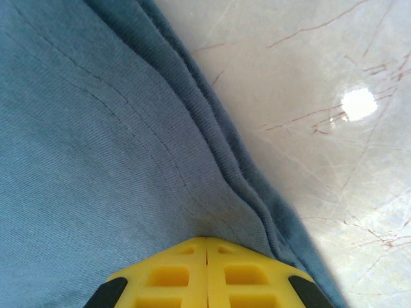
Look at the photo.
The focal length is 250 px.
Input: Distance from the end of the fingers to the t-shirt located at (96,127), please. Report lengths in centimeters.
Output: 5.8 centimeters
